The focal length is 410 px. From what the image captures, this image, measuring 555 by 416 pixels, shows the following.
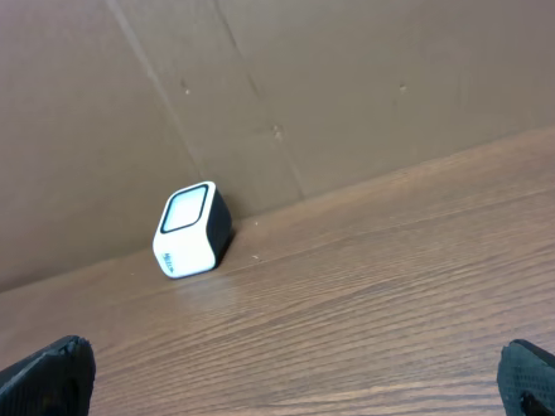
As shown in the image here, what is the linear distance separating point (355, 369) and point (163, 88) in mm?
494

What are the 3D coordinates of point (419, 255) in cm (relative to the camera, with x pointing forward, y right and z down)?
(40.8, 14.5, 4.8)

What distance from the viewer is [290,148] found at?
0.628 m

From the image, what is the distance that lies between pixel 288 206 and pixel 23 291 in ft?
1.898

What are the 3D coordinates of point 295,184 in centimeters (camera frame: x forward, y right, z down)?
(65.6, 3.1, -3.7)

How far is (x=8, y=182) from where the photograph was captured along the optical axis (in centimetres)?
79.5

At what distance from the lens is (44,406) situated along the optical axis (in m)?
0.081

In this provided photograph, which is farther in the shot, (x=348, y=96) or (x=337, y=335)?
(x=348, y=96)

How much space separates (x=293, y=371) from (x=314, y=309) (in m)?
0.075

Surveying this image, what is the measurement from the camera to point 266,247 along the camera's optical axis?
0.567 m

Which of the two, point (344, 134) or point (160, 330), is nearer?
point (160, 330)

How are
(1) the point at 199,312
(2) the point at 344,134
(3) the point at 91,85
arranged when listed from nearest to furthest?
(1) the point at 199,312 → (2) the point at 344,134 → (3) the point at 91,85

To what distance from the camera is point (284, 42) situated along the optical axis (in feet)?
1.819

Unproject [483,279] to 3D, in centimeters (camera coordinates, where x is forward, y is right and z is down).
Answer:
(34.0, 17.8, 6.1)

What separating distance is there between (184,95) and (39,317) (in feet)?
1.431

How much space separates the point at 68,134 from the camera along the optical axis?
2.321 ft

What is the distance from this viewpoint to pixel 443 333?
12.23 inches

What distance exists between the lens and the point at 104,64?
2.071 feet

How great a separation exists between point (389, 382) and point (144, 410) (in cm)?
23.2

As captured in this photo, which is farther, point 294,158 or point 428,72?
point 294,158

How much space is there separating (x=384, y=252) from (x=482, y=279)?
11.5 cm

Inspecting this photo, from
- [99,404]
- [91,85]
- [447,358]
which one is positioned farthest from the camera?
[91,85]

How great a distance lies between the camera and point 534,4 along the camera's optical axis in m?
0.468
